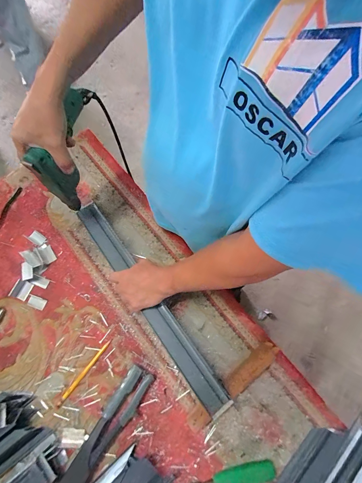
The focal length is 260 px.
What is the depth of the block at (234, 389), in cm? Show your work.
Edges: (191, 426), (274, 345)
Actual size ≈ 22.7 cm
Size in pixels = sqrt((274 - 191)^2 + (426 - 345)^2) = 116 px
Depth = focal length * actual size / size in pixels = 260 * 22.7 / 116 = 50.9 cm
